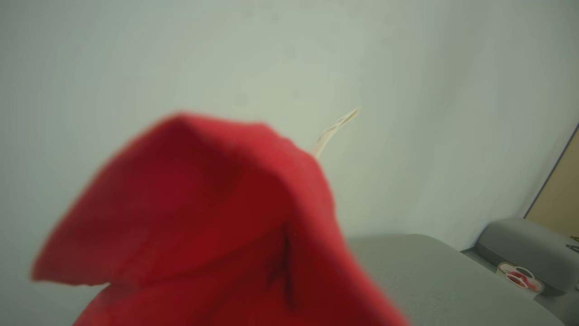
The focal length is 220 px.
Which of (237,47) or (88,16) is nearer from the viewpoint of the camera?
(88,16)

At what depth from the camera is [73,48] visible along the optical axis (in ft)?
0.821

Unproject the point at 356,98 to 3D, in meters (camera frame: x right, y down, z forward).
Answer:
(0.138, -0.173, 0.466)

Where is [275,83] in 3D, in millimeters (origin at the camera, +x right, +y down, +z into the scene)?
(-27, -168, 381)

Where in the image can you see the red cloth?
(204, 226)

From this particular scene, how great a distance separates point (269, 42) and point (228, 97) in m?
0.109

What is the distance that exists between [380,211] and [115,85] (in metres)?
0.710

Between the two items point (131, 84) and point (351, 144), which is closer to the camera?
point (131, 84)

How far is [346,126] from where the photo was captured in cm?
48.9

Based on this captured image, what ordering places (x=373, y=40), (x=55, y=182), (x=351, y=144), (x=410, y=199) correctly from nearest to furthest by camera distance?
(x=55, y=182), (x=373, y=40), (x=351, y=144), (x=410, y=199)

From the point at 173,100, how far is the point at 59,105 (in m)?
0.138

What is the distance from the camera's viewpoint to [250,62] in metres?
0.349

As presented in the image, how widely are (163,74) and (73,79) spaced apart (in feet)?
0.347

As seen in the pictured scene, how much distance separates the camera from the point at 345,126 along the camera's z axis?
1.601 feet

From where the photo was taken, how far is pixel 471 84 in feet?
2.096

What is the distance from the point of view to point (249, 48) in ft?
1.116

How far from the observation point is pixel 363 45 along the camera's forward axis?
418 mm

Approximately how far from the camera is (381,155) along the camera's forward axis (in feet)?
1.911
